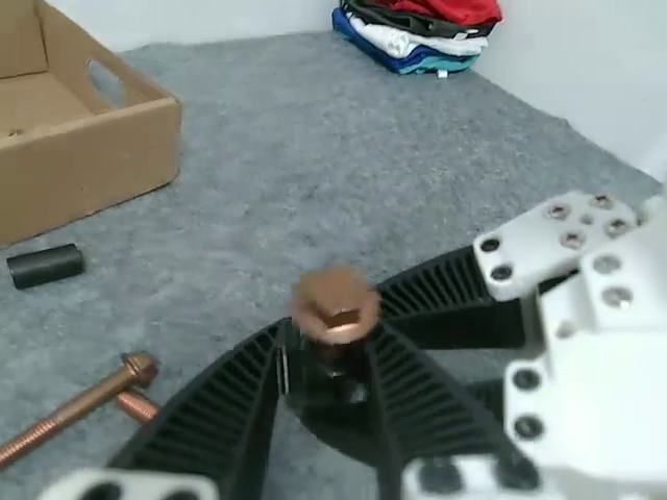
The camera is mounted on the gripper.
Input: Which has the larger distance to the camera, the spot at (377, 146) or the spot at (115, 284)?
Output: spot at (377, 146)
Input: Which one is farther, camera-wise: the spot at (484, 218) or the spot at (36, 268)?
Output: spot at (484, 218)
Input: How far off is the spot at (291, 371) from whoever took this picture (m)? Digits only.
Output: 0.11
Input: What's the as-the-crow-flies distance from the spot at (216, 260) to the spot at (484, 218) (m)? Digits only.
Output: 0.21
